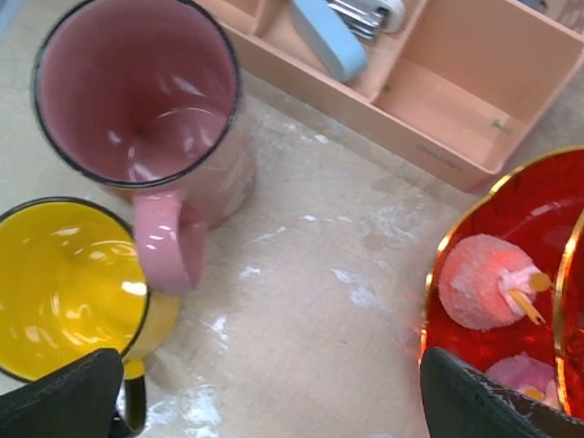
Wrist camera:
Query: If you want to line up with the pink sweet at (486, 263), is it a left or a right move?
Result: right
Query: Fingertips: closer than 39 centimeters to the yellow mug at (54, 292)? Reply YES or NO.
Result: YES.
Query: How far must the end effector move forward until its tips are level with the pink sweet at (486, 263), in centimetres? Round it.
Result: 11
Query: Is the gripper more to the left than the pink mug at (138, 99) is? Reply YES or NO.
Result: NO.
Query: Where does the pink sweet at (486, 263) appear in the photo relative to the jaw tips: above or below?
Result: Above.
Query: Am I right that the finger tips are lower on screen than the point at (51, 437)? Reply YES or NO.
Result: NO.
